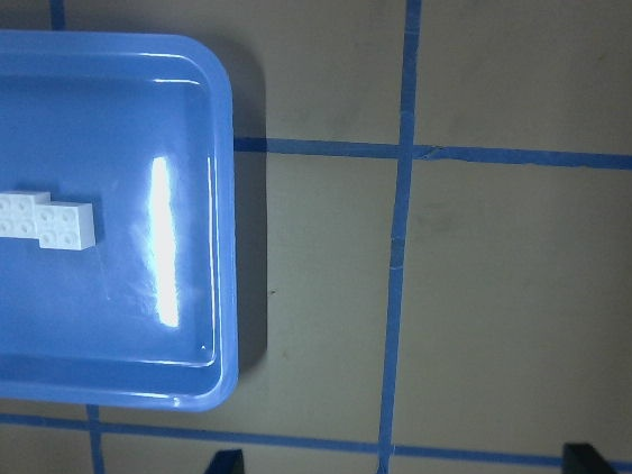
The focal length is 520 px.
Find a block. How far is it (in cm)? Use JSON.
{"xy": [65, 224], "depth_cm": 37.5}
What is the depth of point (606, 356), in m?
0.398
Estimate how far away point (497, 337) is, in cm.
39.9
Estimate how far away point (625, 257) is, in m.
0.376
